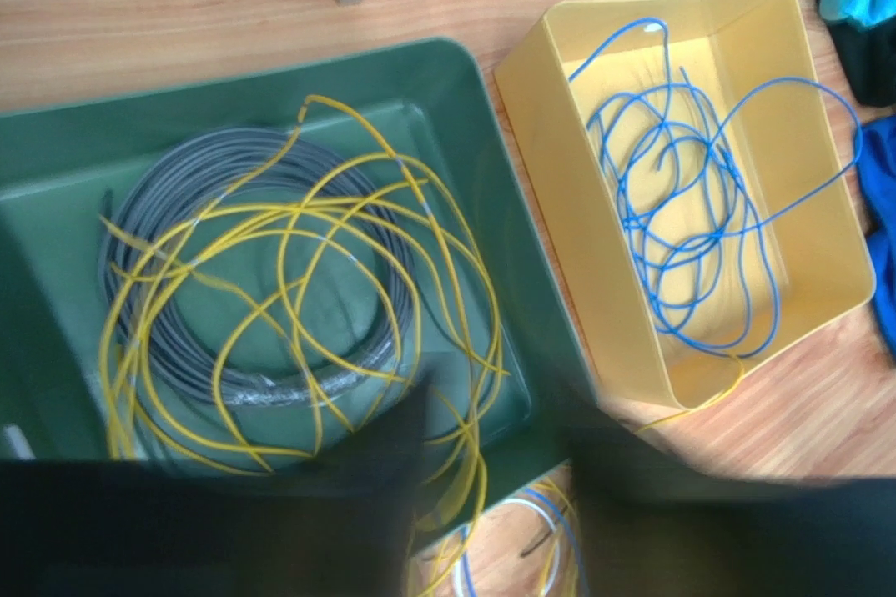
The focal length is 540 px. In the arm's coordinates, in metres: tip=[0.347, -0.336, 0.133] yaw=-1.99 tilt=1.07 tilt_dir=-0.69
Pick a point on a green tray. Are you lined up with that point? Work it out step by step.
Green tray: at (44, 158)
Spot straight below the gripper: (389, 371)
Offset right in the picture: about -0.131 m
Offset up in the picture: about 0.072 m
Picture right, in the arm's axes = (cos(yaw), sin(yaw)) = (cos(-1.99), sin(-1.99)) = (-0.407, -0.913)
Picture up, in the arm's axes = (-sin(yaw), cos(yaw)) = (0.913, -0.407)
Move = offset right * picture right + offset up * picture up = -0.131 * (-0.407, -0.913) + 0.072 * (0.913, -0.407) = (0.119, 0.090) m
New position = tip + move = (0.347, -0.336) + (0.119, 0.090) = (0.466, -0.246) m
Length of the move = sqrt(0.119^2 + 0.090^2) = 0.149 m
Lined up (within 0.02 m)? 0.149 >= 0.02, so no
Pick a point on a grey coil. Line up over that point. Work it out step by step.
Grey coil: at (208, 162)
Spot straight below the gripper: (389, 371)
Offset right in the picture: about -0.080 m
Offset up in the picture: about 0.082 m
Picture right, in the arm's axes = (cos(yaw), sin(yaw)) = (cos(-1.99), sin(-1.99)) = (-0.407, -0.913)
Picture up, in the arm's axes = (-sin(yaw), cos(yaw)) = (0.913, -0.407)
Move = offset right * picture right + offset up * picture up = -0.080 * (-0.407, -0.913) + 0.082 * (0.913, -0.407) = (0.107, 0.040) m
New position = tip + move = (0.347, -0.336) + (0.107, 0.040) = (0.454, -0.296) m
Length of the move = sqrt(0.107^2 + 0.040^2) = 0.114 m
Already lined up (within 0.02 m)? 0.114 >= 0.02, so no
